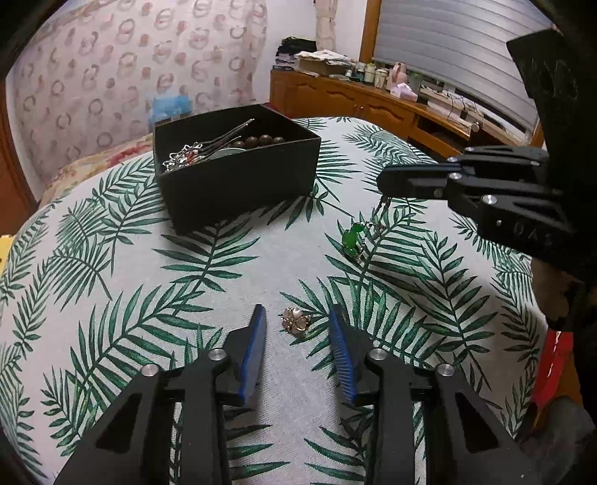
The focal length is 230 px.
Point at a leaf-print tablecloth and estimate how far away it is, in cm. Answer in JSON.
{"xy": [186, 261], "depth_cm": 14.9}
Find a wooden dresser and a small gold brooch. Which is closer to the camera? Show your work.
Wooden dresser: pixel (373, 100), depth ≈ 112.7 cm
Small gold brooch: pixel (296, 321), depth ≈ 12.8 cm
Comparison: 12.8 < 112.7
Closer: small gold brooch
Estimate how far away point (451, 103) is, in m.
1.007
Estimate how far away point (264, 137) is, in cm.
20.3
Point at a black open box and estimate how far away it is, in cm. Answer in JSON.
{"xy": [238, 179], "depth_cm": 15.5}
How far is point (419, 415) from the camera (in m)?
0.093
